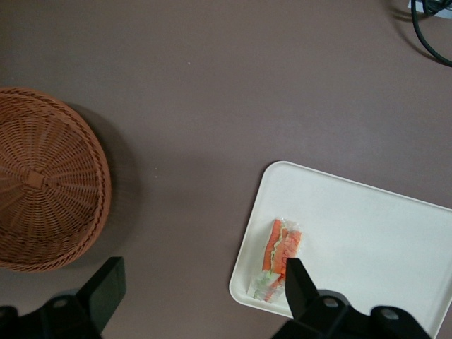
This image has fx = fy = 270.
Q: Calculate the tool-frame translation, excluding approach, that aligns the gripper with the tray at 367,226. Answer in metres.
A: It's 0.253 m right and 0.088 m down in the gripper's frame.
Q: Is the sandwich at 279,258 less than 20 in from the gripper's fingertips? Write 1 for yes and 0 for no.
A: 1
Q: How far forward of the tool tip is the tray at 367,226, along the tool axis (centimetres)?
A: 29.1 cm or so.
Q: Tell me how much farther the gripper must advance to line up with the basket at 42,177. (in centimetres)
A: It's 30.1 cm.
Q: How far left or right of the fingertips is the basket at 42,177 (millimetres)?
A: Looks like 299 mm left.
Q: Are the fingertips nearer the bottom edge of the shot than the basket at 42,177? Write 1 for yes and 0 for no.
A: 1.
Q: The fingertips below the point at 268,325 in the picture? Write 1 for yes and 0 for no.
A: 0.
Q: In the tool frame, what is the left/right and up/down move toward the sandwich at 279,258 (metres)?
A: Shift 0.088 m right and 0.108 m down.
